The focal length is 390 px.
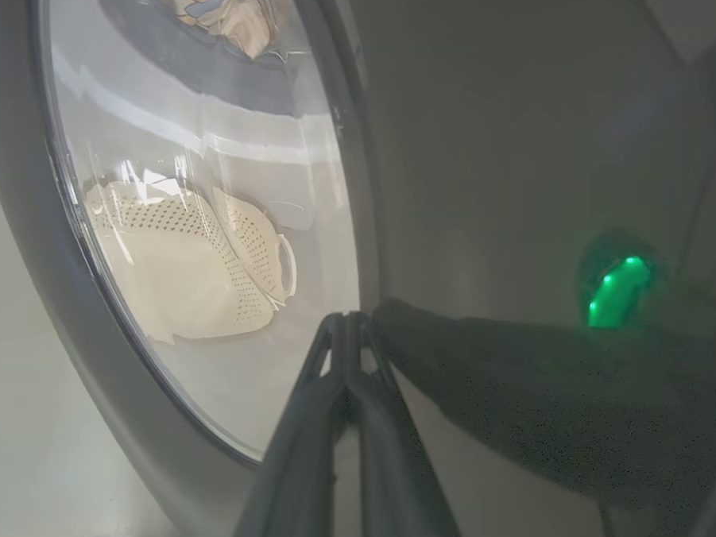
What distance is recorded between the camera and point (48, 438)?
46.3cm

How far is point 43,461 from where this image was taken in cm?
45.2

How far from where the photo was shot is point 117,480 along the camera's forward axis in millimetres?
490

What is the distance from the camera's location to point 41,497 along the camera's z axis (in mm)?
439

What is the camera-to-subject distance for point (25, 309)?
1.615 ft

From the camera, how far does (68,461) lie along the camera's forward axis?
468 millimetres

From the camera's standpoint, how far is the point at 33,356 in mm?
480

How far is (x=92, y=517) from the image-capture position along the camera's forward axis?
0.463 meters

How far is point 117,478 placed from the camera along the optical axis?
0.491 m
